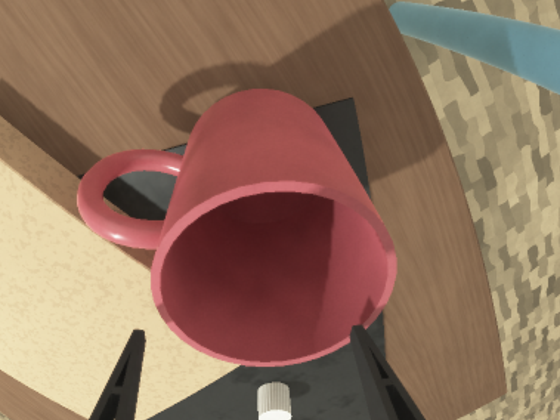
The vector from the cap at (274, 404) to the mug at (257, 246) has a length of 16.1 cm.
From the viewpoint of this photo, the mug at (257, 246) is 20.3 cm away.
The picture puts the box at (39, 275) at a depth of 19.6 cm.
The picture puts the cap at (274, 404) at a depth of 29.0 cm.
